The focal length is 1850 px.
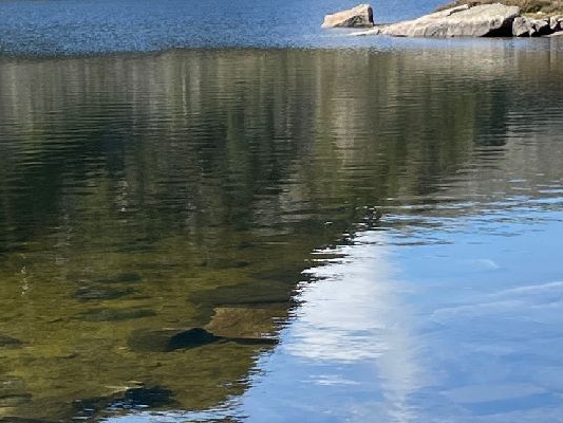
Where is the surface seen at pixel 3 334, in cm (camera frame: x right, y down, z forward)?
(-371, 165, 2465)

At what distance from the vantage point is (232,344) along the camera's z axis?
2360 cm

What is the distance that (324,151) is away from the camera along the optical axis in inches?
1973

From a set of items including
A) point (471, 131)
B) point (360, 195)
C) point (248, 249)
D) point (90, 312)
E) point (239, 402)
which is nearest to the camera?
point (239, 402)

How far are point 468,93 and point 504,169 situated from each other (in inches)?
1105

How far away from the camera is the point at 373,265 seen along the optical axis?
2981cm

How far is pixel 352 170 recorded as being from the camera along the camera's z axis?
45105 mm

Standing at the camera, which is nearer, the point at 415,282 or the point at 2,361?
the point at 2,361

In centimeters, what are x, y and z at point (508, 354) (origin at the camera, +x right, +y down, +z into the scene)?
(275, 173, 2250)

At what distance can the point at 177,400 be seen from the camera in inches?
809

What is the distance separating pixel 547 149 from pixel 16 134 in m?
17.0

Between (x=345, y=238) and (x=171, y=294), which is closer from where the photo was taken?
(x=171, y=294)

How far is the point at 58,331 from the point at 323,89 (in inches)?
2059

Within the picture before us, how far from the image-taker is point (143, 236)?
34.0m

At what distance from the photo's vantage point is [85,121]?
62077 millimetres

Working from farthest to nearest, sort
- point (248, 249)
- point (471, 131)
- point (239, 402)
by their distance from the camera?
1. point (471, 131)
2. point (248, 249)
3. point (239, 402)

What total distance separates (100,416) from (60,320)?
590 cm

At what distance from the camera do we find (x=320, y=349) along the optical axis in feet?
75.4

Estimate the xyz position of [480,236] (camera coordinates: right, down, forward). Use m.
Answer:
(3.53, 0.44, 33.03)

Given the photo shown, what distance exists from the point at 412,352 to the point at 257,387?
2.56 meters

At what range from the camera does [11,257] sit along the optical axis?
1249 inches

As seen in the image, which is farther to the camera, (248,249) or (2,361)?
(248,249)

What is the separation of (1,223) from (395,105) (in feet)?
108
